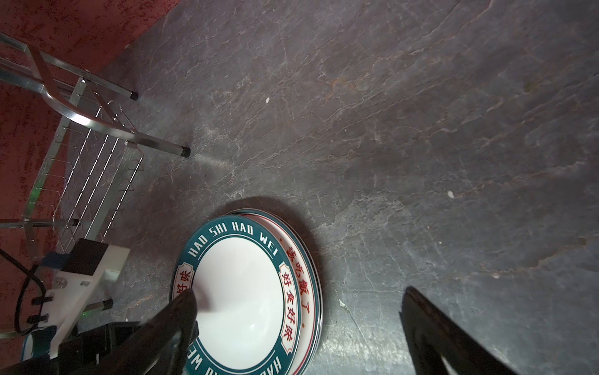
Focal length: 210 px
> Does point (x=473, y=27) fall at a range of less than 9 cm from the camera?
No.
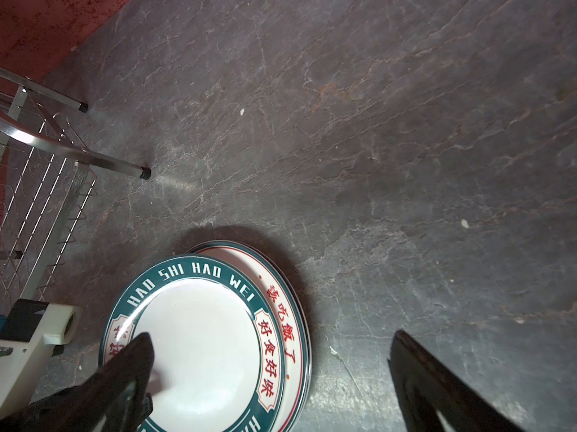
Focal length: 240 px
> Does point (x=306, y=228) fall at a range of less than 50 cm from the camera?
Yes.
